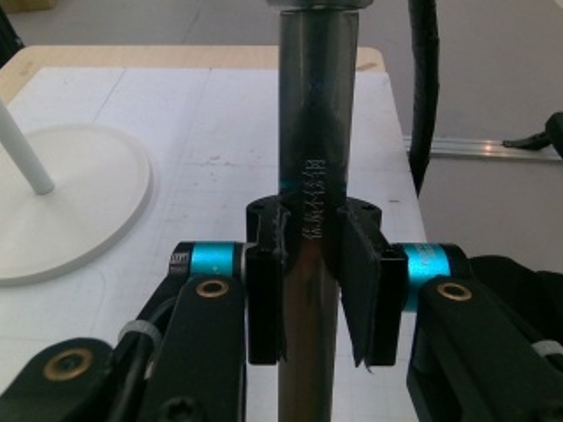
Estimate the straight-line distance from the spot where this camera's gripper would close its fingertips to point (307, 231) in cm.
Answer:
1.1

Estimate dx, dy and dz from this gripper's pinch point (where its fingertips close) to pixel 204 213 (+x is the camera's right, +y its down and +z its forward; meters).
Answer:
(-0.081, -0.005, 0.256)

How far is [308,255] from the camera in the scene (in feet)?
0.344

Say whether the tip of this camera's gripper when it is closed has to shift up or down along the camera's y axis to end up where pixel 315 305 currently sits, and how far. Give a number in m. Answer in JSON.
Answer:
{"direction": "down", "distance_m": 0.020}

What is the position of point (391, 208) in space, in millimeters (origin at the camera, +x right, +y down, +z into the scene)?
(105, -3, 369)

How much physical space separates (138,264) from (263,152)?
0.179 meters

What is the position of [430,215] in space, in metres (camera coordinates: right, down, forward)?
(0.433, 0.013, 1.123)

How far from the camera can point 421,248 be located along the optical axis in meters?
0.083

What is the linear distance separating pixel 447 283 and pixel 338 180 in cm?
3.8

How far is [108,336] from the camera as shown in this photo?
292 mm

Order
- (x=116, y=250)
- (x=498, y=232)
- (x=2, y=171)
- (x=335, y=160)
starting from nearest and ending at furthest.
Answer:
(x=335, y=160), (x=116, y=250), (x=2, y=171), (x=498, y=232)

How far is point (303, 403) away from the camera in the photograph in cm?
12.7

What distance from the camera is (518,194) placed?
116.1cm

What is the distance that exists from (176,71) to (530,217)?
105.9 cm

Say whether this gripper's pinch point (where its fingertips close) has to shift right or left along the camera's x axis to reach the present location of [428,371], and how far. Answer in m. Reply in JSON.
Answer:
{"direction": "right", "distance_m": 0.022}

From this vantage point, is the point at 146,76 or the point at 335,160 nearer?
the point at 335,160

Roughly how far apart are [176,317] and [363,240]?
4.3 centimetres

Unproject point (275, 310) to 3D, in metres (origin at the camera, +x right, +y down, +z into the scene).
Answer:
(-0.001, 0.021, 0.081)

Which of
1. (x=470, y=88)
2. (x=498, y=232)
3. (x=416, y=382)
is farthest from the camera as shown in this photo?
(x=470, y=88)

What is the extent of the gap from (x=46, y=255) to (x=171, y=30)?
174.1 centimetres

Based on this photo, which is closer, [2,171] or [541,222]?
[2,171]

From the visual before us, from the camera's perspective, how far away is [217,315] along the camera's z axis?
6.4 cm

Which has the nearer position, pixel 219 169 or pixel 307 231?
pixel 307 231

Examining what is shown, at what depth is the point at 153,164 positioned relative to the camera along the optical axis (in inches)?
16.30

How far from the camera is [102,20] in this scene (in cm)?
187.1

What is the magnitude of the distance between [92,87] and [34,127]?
3.86 inches

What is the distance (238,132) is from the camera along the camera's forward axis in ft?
1.465
